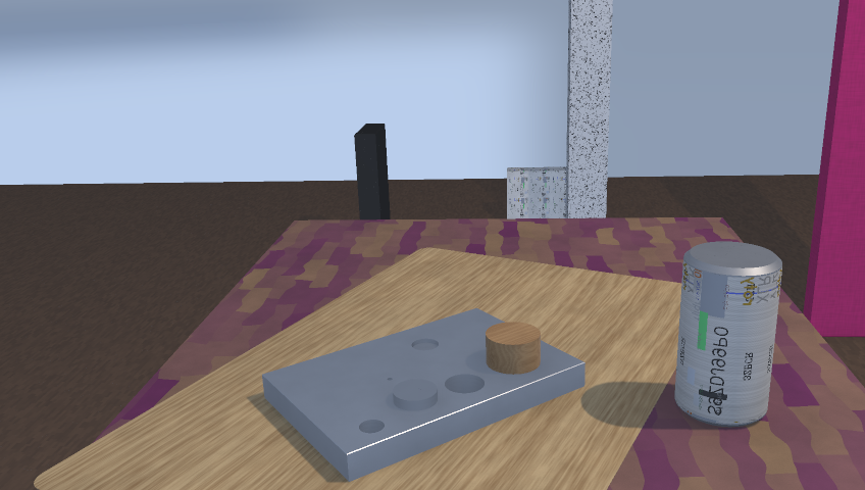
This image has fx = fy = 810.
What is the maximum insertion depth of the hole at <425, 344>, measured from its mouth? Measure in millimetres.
about 4 millimetres
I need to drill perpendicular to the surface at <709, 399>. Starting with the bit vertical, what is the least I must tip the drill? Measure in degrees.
about 90°
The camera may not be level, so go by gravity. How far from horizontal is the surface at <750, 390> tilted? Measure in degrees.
about 90°
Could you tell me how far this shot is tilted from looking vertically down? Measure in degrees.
about 72°
